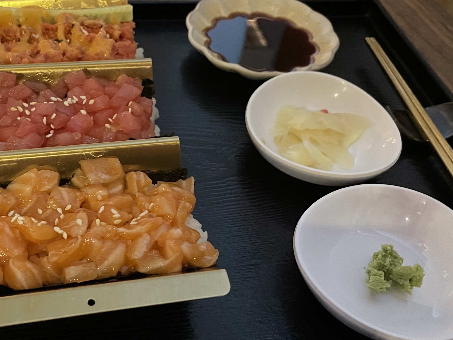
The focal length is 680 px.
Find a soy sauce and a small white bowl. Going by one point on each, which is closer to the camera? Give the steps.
Soy sauce: pixel (261, 42), depth ≈ 43.1 cm
Small white bowl: pixel (415, 240), depth ≈ 33.5 cm
Comparison: 33.5 < 43.1
Closer to the camera: small white bowl
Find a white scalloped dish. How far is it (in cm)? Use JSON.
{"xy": [263, 8], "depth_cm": 45.4}
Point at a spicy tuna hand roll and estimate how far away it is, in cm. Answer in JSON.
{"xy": [52, 114], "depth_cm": 34.9}
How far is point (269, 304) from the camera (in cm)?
31.2
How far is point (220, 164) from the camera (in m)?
0.373
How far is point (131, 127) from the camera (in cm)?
34.9
